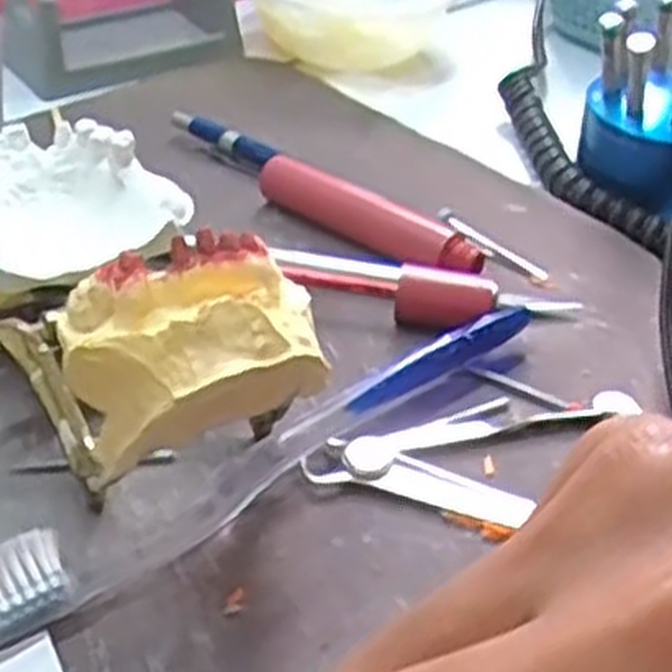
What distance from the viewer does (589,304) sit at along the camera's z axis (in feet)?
1.19

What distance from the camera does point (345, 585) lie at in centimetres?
27.1

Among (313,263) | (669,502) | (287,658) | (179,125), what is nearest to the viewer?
(669,502)

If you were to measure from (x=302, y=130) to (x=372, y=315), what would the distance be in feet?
0.42

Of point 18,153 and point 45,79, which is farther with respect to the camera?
point 45,79

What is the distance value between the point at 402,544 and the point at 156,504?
0.208 feet

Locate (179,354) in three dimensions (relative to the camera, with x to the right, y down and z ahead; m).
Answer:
(-0.032, 0.004, 0.228)

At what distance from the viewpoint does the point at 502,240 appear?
15.14 inches

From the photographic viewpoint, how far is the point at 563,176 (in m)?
0.41

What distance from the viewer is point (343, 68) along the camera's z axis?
493 mm

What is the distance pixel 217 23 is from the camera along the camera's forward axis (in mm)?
501

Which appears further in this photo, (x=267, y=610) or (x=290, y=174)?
(x=290, y=174)

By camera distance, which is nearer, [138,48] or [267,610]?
[267,610]

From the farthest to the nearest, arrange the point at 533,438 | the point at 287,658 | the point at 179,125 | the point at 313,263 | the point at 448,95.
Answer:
the point at 448,95, the point at 179,125, the point at 313,263, the point at 533,438, the point at 287,658

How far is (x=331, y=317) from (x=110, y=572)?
113 millimetres

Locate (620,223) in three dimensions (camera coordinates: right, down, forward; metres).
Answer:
(0.102, -0.040, 0.393)

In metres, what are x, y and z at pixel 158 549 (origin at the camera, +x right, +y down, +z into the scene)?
(-0.043, 0.052, 0.276)

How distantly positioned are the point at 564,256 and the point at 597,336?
43 mm

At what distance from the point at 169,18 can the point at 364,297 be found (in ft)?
0.76

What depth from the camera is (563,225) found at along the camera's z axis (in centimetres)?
39.4

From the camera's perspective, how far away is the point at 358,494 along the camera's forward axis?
292 mm

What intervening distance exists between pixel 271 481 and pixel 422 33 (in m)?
0.26

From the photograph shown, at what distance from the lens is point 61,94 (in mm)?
463
